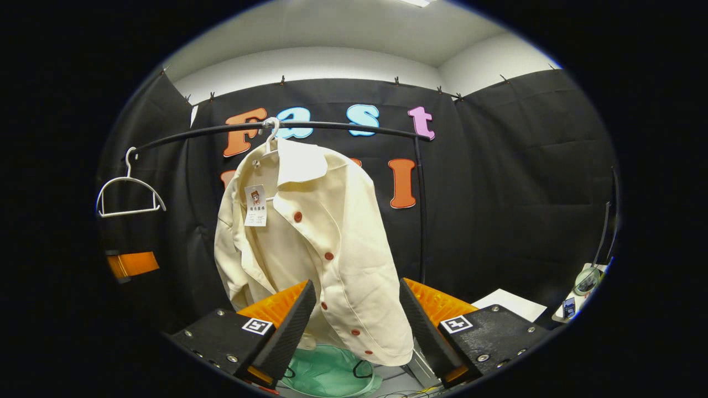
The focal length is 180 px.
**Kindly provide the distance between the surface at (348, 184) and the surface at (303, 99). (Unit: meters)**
roughly 0.992 m

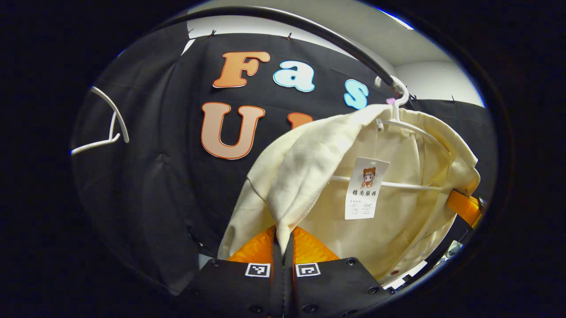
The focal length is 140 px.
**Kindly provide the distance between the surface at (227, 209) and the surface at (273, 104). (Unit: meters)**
roughly 0.741 m

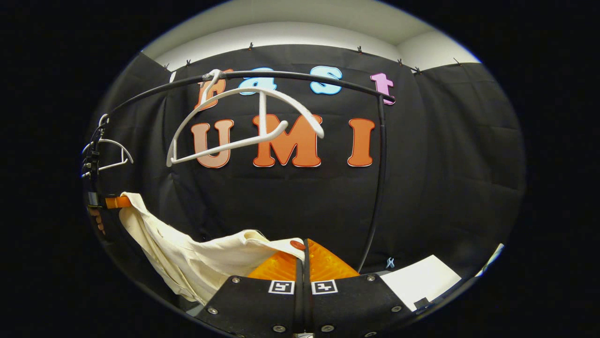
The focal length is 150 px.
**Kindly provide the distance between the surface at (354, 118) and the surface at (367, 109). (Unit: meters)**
roughly 0.115 m

